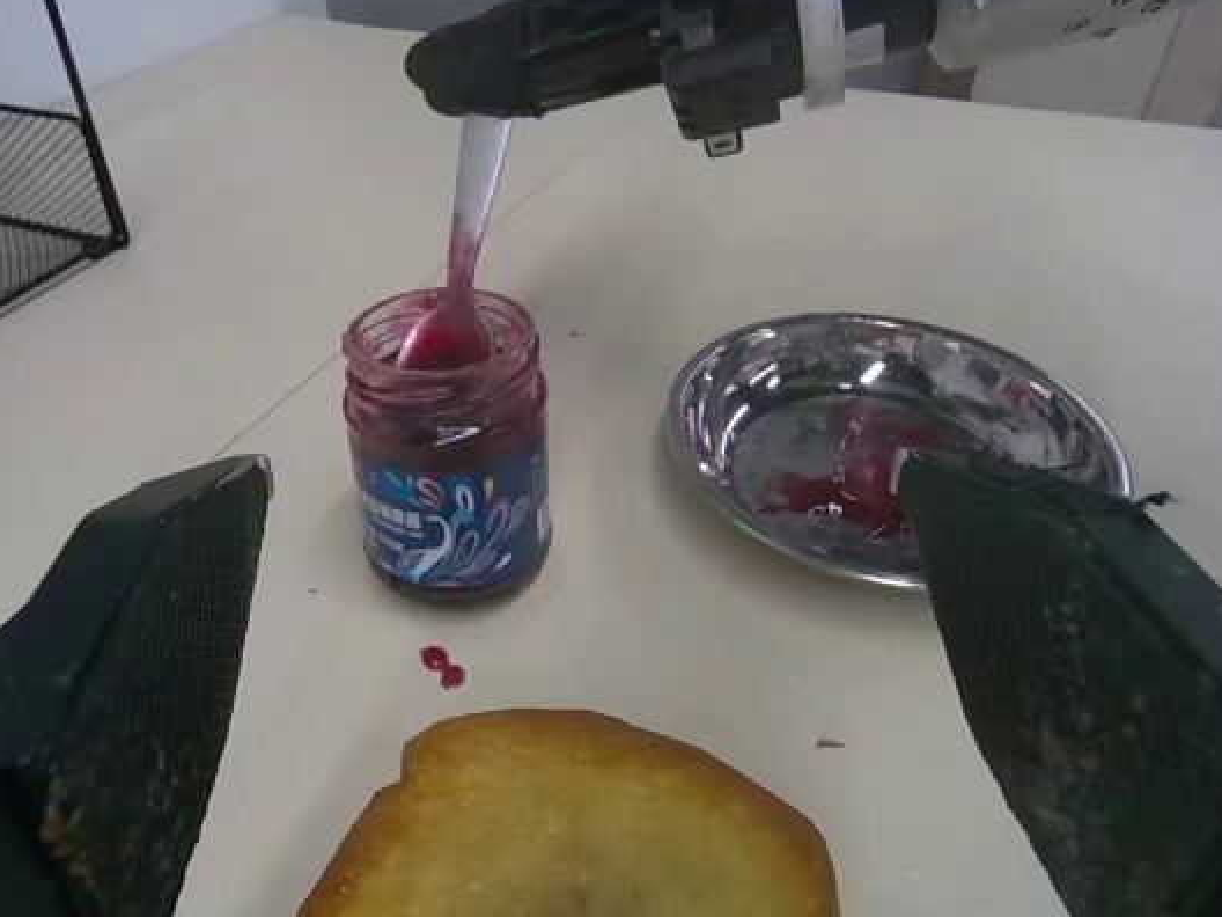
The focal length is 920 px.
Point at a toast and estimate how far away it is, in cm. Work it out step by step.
Position in the image: (535, 832)
Opposite edges: (350, 832), (818, 832)
Apparent size = 818 − 350 = 468 px
Actual size ≈ 9.9 cm
Depth = focal length × actual size ÷ apparent size = 920 × 9.9 ÷ 468 = 19.5 cm
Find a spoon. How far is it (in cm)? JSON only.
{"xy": [452, 339], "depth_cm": 24.7}
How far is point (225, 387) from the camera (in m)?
0.36
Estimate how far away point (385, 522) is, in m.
0.25
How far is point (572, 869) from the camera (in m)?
0.19
